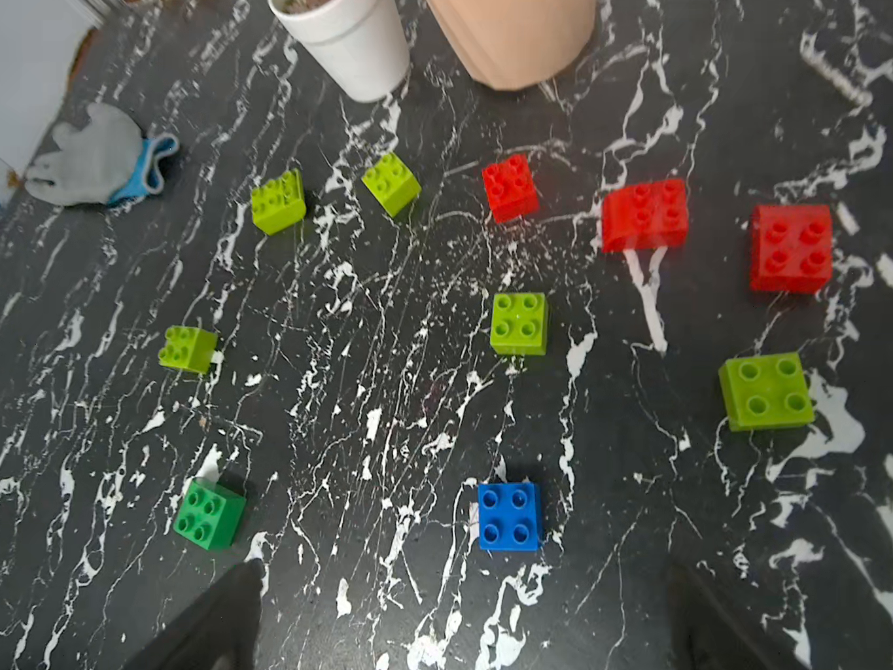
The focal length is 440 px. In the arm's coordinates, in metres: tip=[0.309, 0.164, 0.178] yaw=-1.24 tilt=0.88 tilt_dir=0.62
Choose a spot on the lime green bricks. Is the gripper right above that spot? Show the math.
Lime green bricks: at (519, 322)
Spot straight below the gripper: (563, 545)
Gap right in the image ~ -0.015 m
Gap up in the image ~ 0.115 m
Image right, in the arm's axes = (cos(yaw), sin(yaw)) = (cos(-1.24), sin(-1.24)) = (0.325, -0.946)
Image up, in the arm's axes = (-sin(yaw), cos(yaw)) = (0.946, 0.325)
Move = gap right * image right + gap up * image up = -0.015 * (0.325, -0.946) + 0.115 * (0.946, 0.325) = (0.104, 0.052) m
Target = tip + move = (0.309, 0.164) + (0.104, 0.052) = (0.413, 0.216) m
Length of the move = sqrt(0.104**2 + 0.052**2) = 0.116 m
Lined up (within 0.02 m)? 0.116 >= 0.02, so no
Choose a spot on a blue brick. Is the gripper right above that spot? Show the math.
Blue brick: at (509, 516)
Spot straight below the gripper: (563, 545)
Gap right in the image ~ -0.025 m
Gap up in the image ~ 0.013 m
Image right, in the arm's axes = (cos(yaw), sin(yaw)) = (cos(-1.24), sin(-1.24)) = (0.325, -0.946)
Image up, in the arm's axes = (-sin(yaw), cos(yaw)) = (0.946, 0.325)
Move = gap right * image right + gap up * image up = -0.025 * (0.325, -0.946) + 0.013 * (0.946, 0.325) = (0.004, 0.028) m
Target = tip + move = (0.309, 0.164) + (0.004, 0.028) = (0.313, 0.192) m
Length of the move = sqrt(0.004**2 + 0.028**2) = 0.028 m
Lined up (within 0.02 m)? 0.028 >= 0.02, so no
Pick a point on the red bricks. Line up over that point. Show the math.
Red bricks: at (644, 214)
Spot straight below the gripper: (563, 545)
Gap right in the image ~ 0.062 m
Gap up in the image ~ 0.169 m
Image right, in the arm's axes = (cos(yaw), sin(yaw)) = (cos(-1.24), sin(-1.24)) = (0.325, -0.946)
Image up, in the arm's axes = (-sin(yaw), cos(yaw)) = (0.946, 0.325)
Move = gap right * image right + gap up * image up = 0.062 * (0.325, -0.946) + 0.169 * (0.946, 0.325) = (0.180, -0.004) m
Target = tip + move = (0.309, 0.164) + (0.180, -0.004) = (0.489, 0.160) m
Length of the move = sqrt(0.180**2 + (-0.004)**2) = 0.180 m
Lined up before moving (within 0.02 m)? 0.180 >= 0.02, so no
